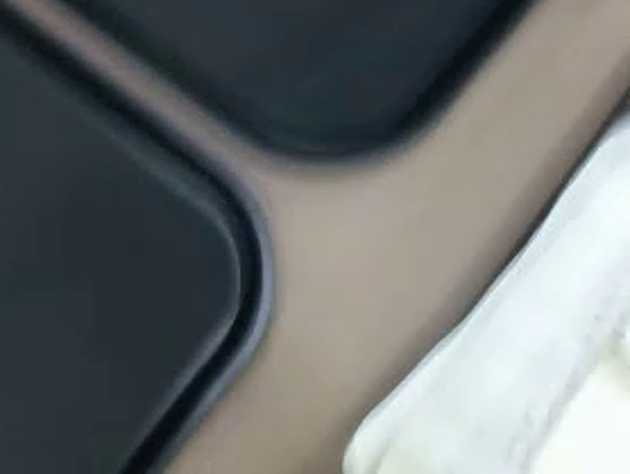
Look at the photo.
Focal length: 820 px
Input: How far does the spot at (48, 221) lie from the point of view of this shot?
Output: I'd estimate 32.9 cm.
Input: Tell me the distance from the viewpoint to the spot at (91, 103).
Output: The camera is 33.8 cm from the spot at (91, 103).
Input: Which one is more in the foreground, the spot at (55, 60) or the spot at (619, 280)?
Output: The closer one is the spot at (619, 280).
Input: How far is the spot at (94, 69) from me, looking through this camera?
Output: I'd estimate 34.1 cm.
Input: How far is the spot at (603, 98) from where the picture was taken?
Output: Close to 33.8 cm.
